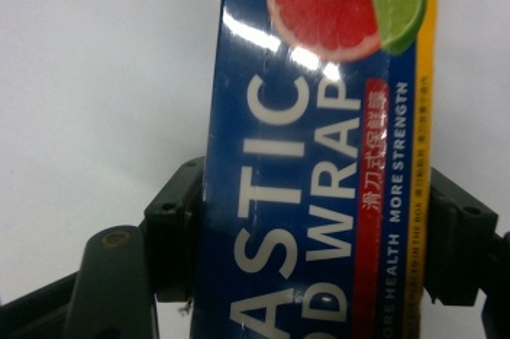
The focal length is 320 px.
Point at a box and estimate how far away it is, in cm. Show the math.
Pixel: (309, 274)
Endpoints: (206, 161), (428, 169)
Size in the image = √((428 − 206)² + (169 − 161)²) = 222 px
Physical size ≈ 4.5 cm
Distance from the camera = focal length × physical size / size in the image = 320 × 4.5 / 222 = 6.5 cm
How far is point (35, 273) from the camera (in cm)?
12.4
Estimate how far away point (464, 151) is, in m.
0.13
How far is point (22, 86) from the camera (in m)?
0.13
